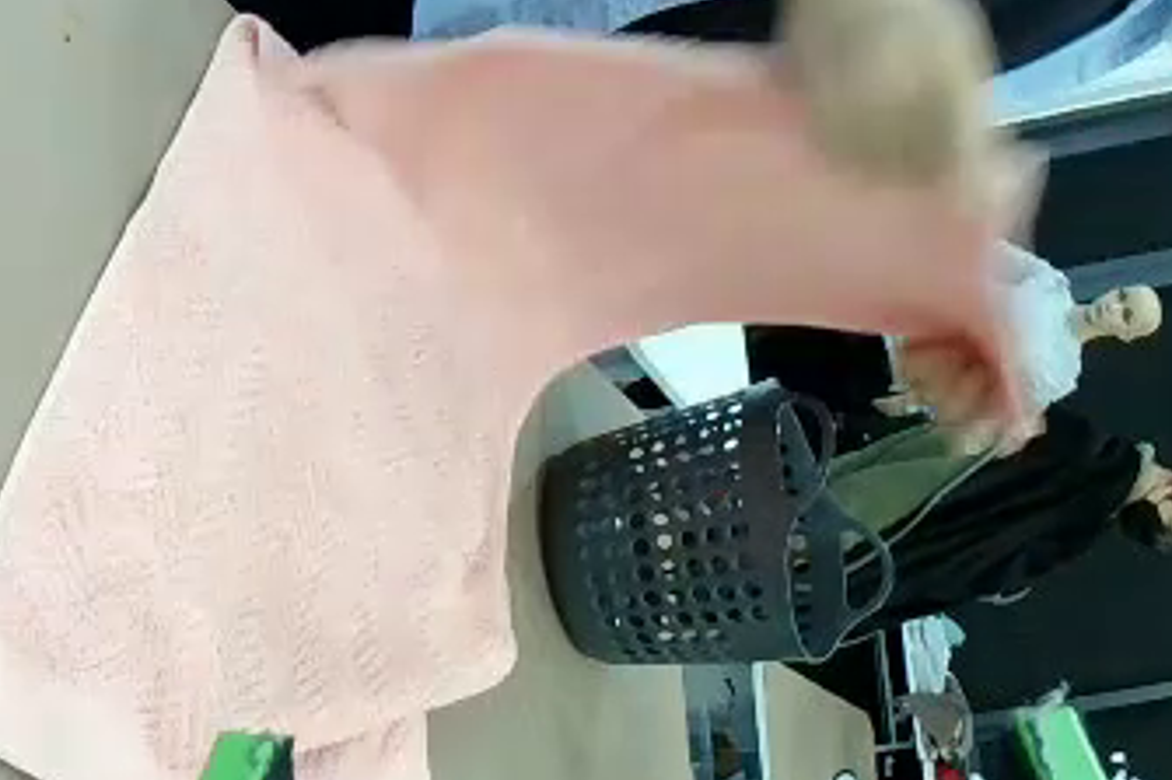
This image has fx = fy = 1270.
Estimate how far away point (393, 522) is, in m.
0.758
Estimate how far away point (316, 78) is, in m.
0.766
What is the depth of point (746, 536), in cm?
93.2
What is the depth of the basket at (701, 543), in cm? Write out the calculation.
Real span ≈ 20.9 cm
Edges: (674, 410), (745, 663)
Apparent span = √((745 − 674)² + (663 − 410)²) = 263 px
Distance = focal length × real span / apparent span = 1270 × 20.9 / 263 = 100.9 cm
